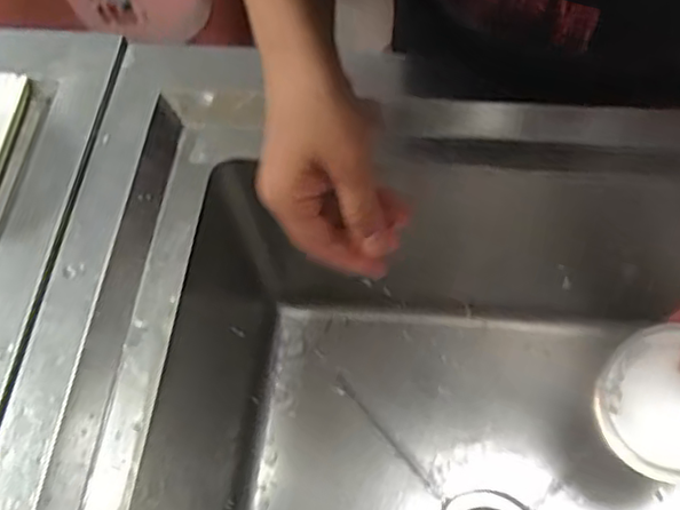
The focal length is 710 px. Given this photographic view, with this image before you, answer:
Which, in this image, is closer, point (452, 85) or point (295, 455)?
point (452, 85)

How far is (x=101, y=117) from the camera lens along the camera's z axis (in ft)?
1.929

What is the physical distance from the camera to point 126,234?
542mm

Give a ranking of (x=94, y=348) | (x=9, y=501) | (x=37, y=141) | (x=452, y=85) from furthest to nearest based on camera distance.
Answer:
(x=452, y=85) → (x=37, y=141) → (x=94, y=348) → (x=9, y=501)

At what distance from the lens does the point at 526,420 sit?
2.406 ft

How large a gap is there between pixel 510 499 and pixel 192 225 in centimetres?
41.5

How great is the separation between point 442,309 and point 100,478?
1.244 feet

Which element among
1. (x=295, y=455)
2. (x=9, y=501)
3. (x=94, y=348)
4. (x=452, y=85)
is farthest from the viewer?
(x=295, y=455)

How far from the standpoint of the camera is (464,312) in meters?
0.735

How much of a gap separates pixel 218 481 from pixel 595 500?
1.245ft

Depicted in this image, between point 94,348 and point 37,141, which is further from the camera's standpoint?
point 37,141

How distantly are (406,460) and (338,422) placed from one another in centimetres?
8.3

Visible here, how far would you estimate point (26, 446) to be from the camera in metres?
0.465

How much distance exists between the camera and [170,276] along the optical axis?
535 mm

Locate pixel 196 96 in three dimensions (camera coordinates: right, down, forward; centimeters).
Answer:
(-11.6, -13.0, 60.3)

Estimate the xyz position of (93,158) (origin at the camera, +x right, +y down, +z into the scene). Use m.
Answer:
(-0.189, -0.074, 0.569)

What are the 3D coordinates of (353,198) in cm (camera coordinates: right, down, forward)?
(0.9, -3.2, 41.2)

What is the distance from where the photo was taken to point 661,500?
67.4 cm

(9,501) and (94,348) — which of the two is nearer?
(9,501)

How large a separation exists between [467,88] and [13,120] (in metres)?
0.378

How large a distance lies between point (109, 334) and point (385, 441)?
347 mm

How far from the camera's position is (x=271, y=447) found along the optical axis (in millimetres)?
741

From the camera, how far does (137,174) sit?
0.566 m
